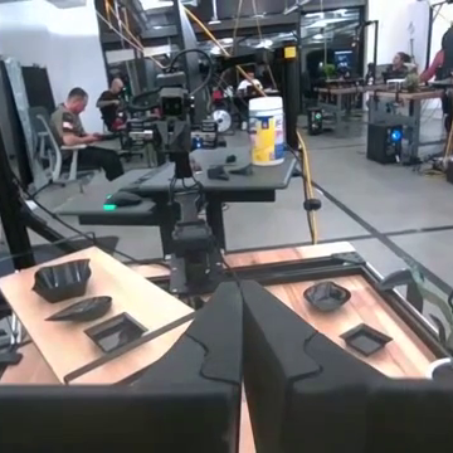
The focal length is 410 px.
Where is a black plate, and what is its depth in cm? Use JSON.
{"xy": [118, 331], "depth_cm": 51.8}
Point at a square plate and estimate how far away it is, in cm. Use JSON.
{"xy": [368, 340], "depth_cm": 68.5}
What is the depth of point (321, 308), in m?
0.770
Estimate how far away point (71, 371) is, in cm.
46.0
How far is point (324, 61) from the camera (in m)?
5.889
